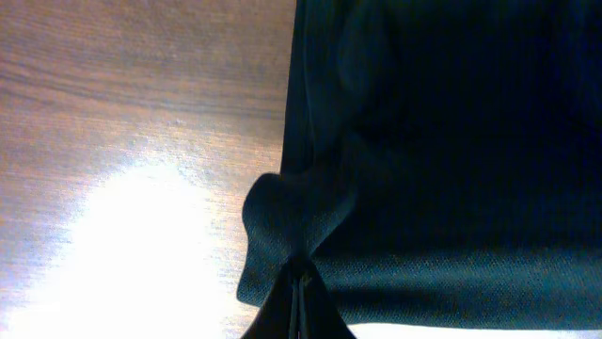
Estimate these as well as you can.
The estimated depth of the spot at (x=85, y=63) from the camera is 19.5 cm.
The range from the camera to the spot at (x=267, y=150) is 21.0 cm.
The z-distance from the camera to the spot at (x=130, y=163) is 22.0 cm.
The range from the camera to the spot at (x=469, y=41) is 17.8 cm.
The spot at (x=290, y=56) appears at a camera distance of 18.6 cm.
The camera is separated from the spot at (x=479, y=157) by 18.6 cm.
The camera depth at the spot at (x=491, y=126) is 19.0 cm.
A string stretched from the spot at (x=290, y=56) to the spot at (x=267, y=150) would measure 6.2 cm.
